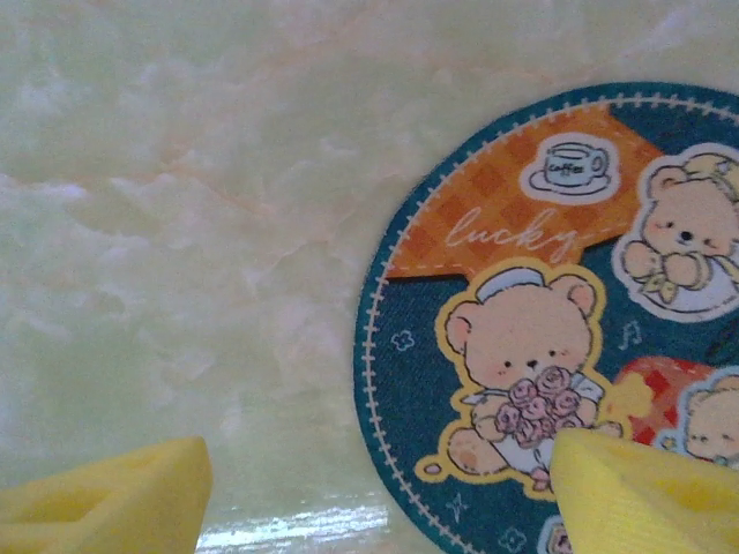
1. Tell me the distance between the round teal bear-print coaster at 543,347 and the spot at 380,315. Answer in m. Digits only.
0.056
2. If you measured straight from the spot at 348,481 to the spot at 658,506 with a ruler, what would you get, in m? Digits only.
0.117
3. In this picture, how far from the camera is the spot at 363,124, in m? Digits only.
0.142
4. Tell me the distance from the viewpoint to the spot at 73,304. Answer in m. Digits only.
0.150
5. How far does the spot at 169,351 lie from the point of view of this shot, in m? Digits only.
0.152
